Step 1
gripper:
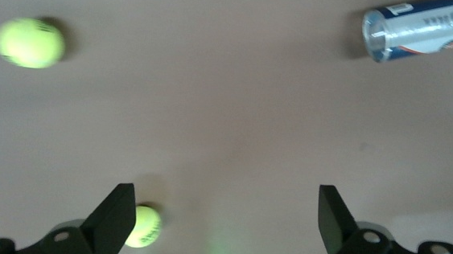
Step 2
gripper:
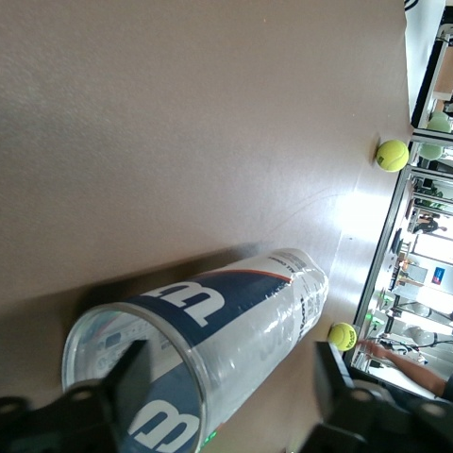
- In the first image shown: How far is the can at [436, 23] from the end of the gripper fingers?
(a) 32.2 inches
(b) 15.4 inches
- b
